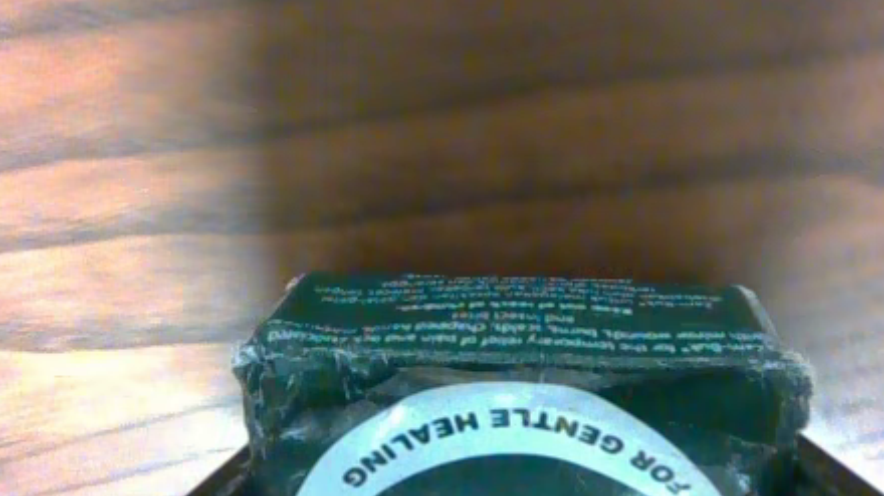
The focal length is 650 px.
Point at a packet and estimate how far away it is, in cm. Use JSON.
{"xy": [525, 432], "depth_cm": 6.8}
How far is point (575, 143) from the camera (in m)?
0.09
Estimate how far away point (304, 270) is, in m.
0.10
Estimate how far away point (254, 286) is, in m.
0.10
